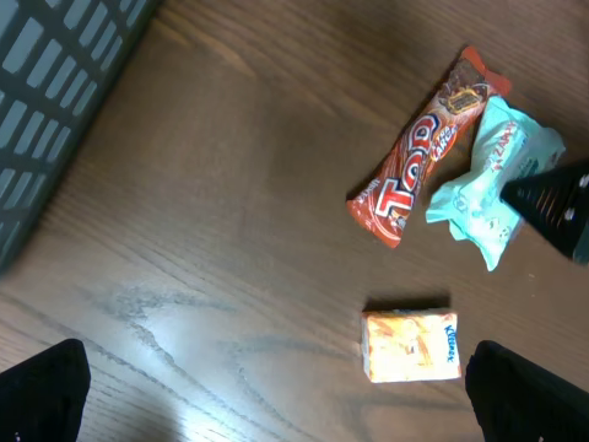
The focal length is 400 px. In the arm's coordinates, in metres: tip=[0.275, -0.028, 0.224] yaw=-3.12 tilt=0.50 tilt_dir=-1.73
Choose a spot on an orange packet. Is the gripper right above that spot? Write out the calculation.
Orange packet: pixel (381, 206)
Where the gripper would land: (246, 272)
Offset right in the image ≈ 0.104 m
Offset up in the image ≈ 0.055 m
Image right, in the arm's axes = (cos(yaw), sin(yaw)) = (cos(-3.12), sin(-3.12)) = (-1.000, -0.022)
Image up, in the arm's axes = (-sin(yaw), cos(yaw)) = (0.022, -1.000)
Move = offset right * image right + offset up * image up = 0.104 * (-1.000, -0.022) + 0.055 * (0.022, -1.000) = (-0.103, -0.057) m
Target = tip + move = (0.275, -0.028) + (-0.103, -0.057) = (0.172, -0.085) m
Length of the move = sqrt((-0.103)^2 + (-0.057)^2) = 0.118 m
Lined up (within 0.02 m)? 0.118 >= 0.02, so no
